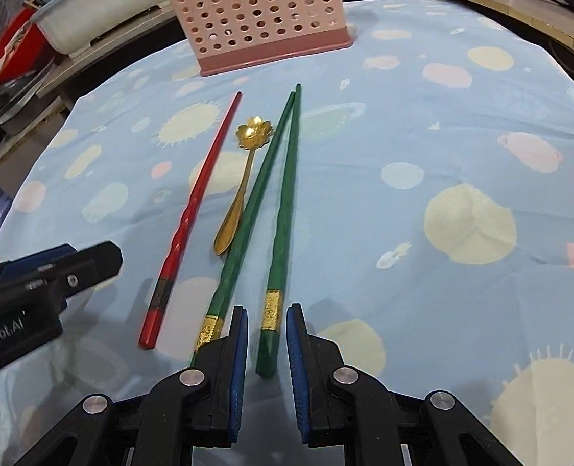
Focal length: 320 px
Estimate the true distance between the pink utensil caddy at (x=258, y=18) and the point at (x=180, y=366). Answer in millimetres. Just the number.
333
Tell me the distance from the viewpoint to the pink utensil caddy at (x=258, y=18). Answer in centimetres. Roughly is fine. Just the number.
29
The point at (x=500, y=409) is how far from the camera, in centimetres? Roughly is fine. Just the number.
9
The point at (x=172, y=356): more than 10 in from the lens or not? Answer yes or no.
no
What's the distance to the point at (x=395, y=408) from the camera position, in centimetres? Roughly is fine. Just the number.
7
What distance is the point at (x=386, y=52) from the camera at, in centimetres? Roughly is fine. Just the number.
28
